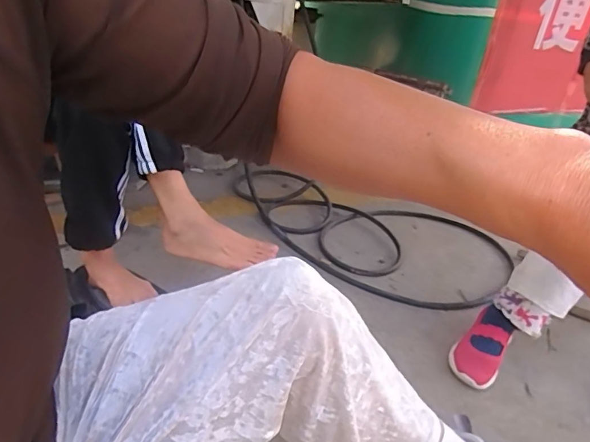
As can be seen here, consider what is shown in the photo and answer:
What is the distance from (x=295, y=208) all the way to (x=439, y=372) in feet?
2.221

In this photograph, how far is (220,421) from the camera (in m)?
0.488

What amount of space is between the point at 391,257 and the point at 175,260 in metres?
0.589

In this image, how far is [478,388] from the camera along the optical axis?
2.923ft

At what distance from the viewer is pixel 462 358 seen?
0.928 metres

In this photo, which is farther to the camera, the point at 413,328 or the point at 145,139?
the point at 413,328

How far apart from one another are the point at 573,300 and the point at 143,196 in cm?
113.6

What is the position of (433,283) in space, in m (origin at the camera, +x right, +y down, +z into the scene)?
(0.368, 0.165, 1.216)

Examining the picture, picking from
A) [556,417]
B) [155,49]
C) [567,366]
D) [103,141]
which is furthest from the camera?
[567,366]

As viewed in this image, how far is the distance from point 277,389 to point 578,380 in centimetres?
79.4

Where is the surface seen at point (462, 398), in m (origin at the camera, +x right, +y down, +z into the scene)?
(0.328, 0.347, 0.895)

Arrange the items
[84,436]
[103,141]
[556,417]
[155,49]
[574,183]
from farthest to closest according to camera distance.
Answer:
1. [556,417]
2. [103,141]
3. [84,436]
4. [155,49]
5. [574,183]

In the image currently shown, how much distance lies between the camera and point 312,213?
1425 millimetres

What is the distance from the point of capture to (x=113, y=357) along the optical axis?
457mm

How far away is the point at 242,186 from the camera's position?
5.123 ft

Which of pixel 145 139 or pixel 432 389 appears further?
pixel 432 389

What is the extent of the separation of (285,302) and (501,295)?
0.659m

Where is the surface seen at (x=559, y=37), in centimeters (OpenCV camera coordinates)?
(101.7, -70.8, 176.1)

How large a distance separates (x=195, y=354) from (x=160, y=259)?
715mm

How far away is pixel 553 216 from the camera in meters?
0.190

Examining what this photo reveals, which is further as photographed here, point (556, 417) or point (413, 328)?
point (413, 328)

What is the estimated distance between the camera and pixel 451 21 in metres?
1.729

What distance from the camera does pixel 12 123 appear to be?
22.9 cm
